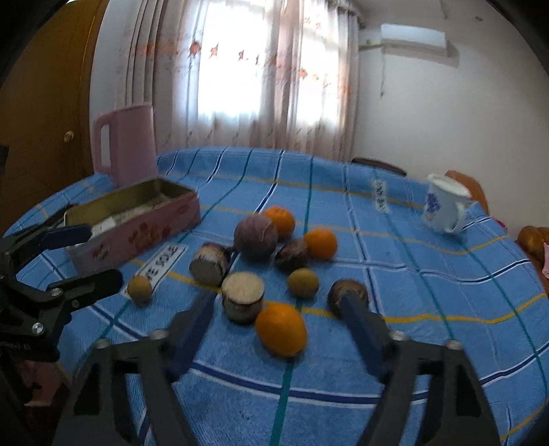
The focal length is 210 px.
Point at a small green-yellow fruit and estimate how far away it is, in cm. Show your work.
Pixel: (304, 284)
Endpoints: (287, 283), (318, 283)
Size in pixels = 318 - 287 = 31 px
Real size: about 2.8 cm
Depth = focal length * real size / size in pixels = 210 * 2.8 / 31 = 19.0 cm
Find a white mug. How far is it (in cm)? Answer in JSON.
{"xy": [446, 196], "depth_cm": 28.5}
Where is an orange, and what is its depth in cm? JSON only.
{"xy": [281, 329], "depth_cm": 12.6}
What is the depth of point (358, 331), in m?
0.081
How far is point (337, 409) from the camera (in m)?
0.097
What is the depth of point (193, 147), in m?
1.081
